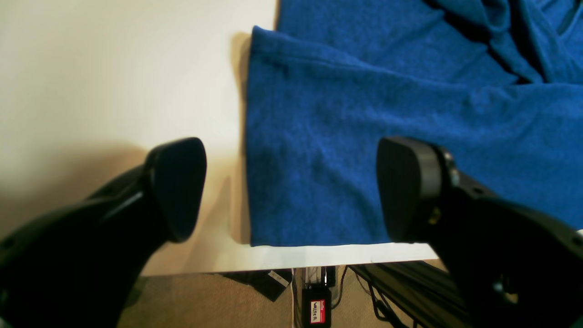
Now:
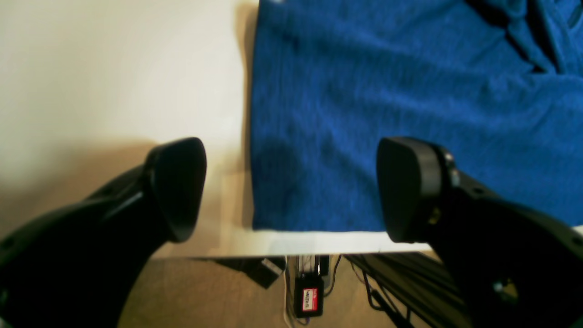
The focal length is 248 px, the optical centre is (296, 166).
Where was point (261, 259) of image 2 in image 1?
[266, 272]
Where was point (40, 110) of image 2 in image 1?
[55, 140]
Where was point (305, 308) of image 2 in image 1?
[313, 320]
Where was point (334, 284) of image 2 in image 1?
[341, 295]
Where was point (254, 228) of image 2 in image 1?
[251, 242]
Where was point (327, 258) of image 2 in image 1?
[333, 269]
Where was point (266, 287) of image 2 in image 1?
[273, 299]
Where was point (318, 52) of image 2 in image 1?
[306, 77]
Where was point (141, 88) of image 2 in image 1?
[145, 117]
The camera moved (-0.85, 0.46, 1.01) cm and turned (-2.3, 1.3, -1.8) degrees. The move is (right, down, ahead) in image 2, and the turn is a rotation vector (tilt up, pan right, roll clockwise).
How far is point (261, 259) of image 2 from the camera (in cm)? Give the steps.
Same point in image 1: (266, 272)
Lens distortion: small
Corrected for the turn = (266, 272) rotated by (2.3, -1.3, 1.8) degrees = (258, 260)
Parallax in x = 258 - 261 = -3 px, too small to triangulate
Depth: about 87.1 cm
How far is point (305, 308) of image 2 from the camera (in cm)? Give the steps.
Same point in image 1: (313, 320)
Lens distortion: small
Corrected for the turn = (313, 320) rotated by (2.3, -1.3, 1.8) degrees = (302, 307)
Parallax in x = 302 - 305 = -3 px, too small to triangulate
Depth: about 83.9 cm
